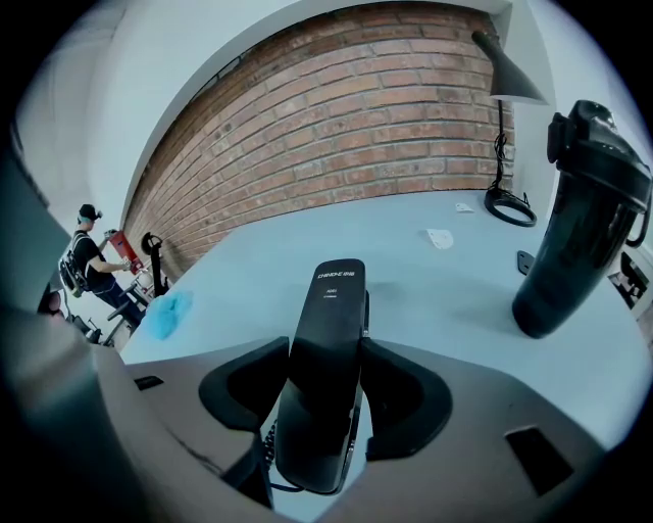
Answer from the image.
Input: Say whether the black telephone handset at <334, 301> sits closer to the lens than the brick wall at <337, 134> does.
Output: yes
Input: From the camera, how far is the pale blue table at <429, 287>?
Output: About 18.9 cm from the camera.
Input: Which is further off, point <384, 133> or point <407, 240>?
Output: Point <384, 133>, it's more distant.
